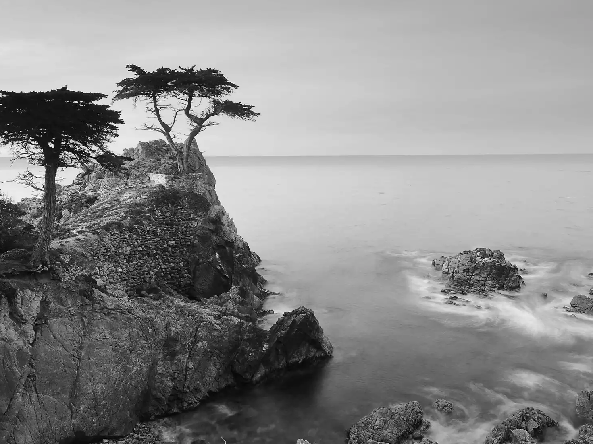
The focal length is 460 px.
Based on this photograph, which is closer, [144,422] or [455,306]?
[144,422]

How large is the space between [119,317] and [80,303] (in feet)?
5.03

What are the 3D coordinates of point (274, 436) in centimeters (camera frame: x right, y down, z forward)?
(-82, 796, 1708)

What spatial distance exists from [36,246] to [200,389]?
847cm

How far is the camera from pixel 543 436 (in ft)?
53.3

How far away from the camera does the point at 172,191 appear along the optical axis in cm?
2691

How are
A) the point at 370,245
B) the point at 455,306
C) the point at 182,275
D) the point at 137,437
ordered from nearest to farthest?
the point at 137,437 < the point at 182,275 < the point at 455,306 < the point at 370,245

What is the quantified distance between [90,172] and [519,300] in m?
32.4

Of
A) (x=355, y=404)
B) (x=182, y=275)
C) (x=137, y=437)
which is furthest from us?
(x=182, y=275)

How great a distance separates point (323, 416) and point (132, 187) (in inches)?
690

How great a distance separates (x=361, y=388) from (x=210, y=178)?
2203cm

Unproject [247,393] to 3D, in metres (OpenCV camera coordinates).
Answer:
(-2.08, 7.28, 19.58)

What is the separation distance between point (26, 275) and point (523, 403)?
20.0 meters

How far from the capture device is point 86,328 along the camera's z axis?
16.8m

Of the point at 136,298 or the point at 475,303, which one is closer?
the point at 136,298

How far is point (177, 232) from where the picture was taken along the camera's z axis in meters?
25.2

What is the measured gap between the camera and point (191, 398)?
18.5m

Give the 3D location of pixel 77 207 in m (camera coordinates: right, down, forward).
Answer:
(-13.78, -0.94, 29.27)

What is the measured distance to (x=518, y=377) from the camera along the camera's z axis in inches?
826

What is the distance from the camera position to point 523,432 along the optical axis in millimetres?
15609

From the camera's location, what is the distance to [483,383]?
20.5 m

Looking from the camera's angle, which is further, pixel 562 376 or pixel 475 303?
pixel 475 303

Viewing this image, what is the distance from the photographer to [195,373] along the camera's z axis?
1902cm
